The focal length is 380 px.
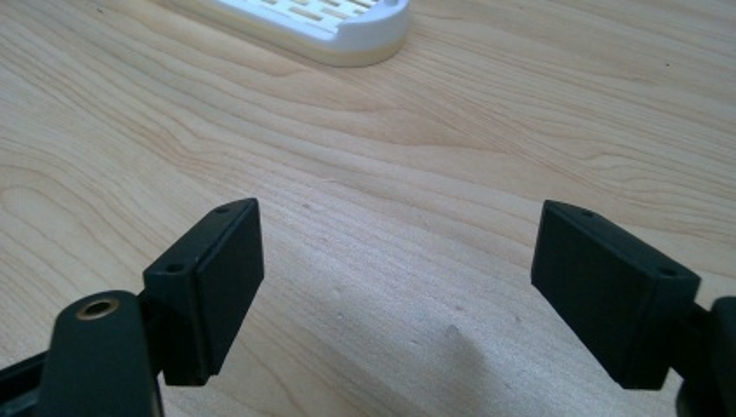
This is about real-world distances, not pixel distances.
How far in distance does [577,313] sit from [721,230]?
11.9 centimetres

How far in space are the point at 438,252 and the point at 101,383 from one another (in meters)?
0.11

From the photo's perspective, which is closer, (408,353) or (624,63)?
(408,353)

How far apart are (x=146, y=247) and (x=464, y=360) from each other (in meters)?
0.12

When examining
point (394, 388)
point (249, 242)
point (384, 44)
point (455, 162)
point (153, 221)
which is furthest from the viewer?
point (384, 44)

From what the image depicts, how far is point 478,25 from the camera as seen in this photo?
0.23m

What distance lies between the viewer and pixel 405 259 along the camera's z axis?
0.14m

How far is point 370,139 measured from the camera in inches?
6.78

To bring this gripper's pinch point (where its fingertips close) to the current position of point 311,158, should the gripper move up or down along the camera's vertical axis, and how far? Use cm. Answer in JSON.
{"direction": "up", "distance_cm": 2.8}

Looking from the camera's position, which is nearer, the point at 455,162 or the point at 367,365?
the point at 367,365

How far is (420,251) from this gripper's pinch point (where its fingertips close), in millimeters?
32

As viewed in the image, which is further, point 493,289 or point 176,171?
point 176,171

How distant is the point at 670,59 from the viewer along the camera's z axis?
0.714 ft

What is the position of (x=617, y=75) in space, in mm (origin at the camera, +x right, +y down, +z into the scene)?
(138, -73, 207)

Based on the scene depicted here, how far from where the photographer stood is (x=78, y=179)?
154 millimetres

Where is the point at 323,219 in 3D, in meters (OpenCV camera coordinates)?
(-0.017, 0.005, 0.147)

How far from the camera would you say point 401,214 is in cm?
15.0

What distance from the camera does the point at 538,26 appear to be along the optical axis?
0.23 m

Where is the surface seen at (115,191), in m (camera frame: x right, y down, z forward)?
(-0.102, -0.007, 0.152)

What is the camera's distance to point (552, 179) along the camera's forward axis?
16.3cm

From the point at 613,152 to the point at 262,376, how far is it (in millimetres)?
175

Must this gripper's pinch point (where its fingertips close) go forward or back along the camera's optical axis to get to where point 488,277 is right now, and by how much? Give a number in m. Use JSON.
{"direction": "forward", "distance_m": 0.023}

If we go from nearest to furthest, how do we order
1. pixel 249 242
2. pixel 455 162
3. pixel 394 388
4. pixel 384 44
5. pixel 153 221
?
pixel 249 242 → pixel 394 388 → pixel 153 221 → pixel 455 162 → pixel 384 44

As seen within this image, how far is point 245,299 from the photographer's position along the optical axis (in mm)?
87

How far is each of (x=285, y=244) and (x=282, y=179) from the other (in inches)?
1.21

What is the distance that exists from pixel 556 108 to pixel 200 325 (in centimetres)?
18.8

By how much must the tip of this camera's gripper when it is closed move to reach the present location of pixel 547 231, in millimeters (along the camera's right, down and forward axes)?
(36, -1, -20)
